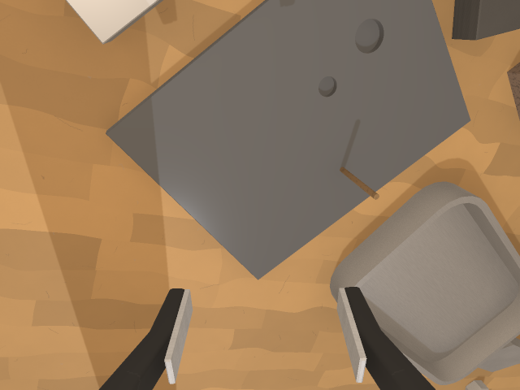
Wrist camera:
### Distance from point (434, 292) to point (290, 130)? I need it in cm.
26.0

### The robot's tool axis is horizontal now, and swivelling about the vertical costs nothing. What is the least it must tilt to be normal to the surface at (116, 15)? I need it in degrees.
90

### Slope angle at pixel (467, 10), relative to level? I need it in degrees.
90

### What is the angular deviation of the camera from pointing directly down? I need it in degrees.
30

